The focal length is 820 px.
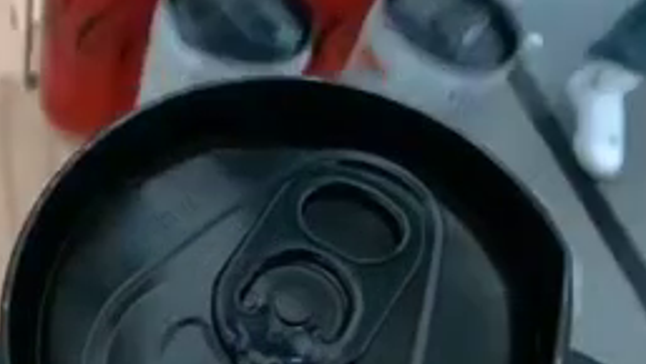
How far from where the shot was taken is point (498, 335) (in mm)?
89

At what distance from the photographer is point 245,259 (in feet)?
0.28

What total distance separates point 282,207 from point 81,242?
0.072 feet

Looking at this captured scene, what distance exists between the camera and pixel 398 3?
318mm

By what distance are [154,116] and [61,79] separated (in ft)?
1.07

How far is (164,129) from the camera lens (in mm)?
88

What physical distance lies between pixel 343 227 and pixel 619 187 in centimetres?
193.7

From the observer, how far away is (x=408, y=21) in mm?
314

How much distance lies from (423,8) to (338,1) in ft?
0.27

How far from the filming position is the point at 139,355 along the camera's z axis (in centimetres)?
8.1

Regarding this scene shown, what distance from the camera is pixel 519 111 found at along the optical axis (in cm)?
197.5

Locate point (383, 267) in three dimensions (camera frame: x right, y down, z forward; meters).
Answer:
(0.006, 0.009, 0.087)

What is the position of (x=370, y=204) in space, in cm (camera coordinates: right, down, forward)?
(0.5, 0.3, 9.0)

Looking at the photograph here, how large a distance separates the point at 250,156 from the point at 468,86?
227mm

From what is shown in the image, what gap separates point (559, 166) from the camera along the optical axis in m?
1.90

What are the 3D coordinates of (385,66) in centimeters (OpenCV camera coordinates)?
(2.2, -4.3, 31.2)

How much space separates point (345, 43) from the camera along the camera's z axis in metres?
0.42

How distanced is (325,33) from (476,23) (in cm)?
10.4
